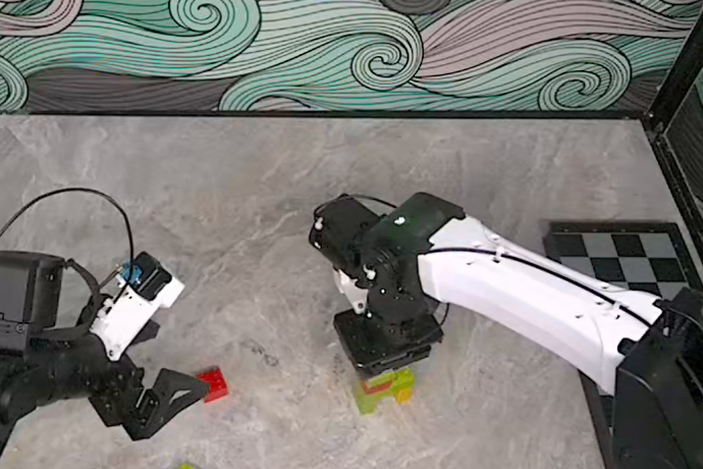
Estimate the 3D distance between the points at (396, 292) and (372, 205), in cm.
10.0
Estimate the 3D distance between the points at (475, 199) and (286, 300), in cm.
33.8
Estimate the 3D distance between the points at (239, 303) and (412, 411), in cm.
26.6
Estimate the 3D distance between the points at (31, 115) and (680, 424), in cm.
106.3
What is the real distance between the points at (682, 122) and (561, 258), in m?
0.415
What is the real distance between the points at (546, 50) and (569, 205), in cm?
25.2
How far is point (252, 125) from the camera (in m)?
1.224
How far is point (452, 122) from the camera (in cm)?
126.0
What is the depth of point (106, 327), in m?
0.670
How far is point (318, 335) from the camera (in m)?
0.977
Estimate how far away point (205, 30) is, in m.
1.158
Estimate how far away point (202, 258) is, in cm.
105.6
